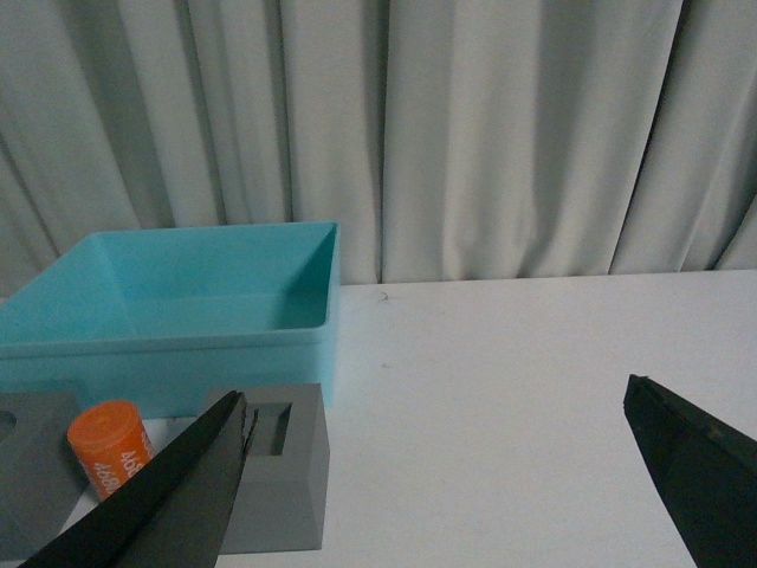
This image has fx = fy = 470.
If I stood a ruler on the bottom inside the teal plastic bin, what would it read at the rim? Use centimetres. 9.6
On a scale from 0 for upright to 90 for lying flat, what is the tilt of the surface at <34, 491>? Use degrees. 2
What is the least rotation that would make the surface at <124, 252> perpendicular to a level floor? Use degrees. 1
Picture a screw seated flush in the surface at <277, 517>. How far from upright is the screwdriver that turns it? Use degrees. 88
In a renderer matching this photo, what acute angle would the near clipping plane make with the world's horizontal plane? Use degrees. 59
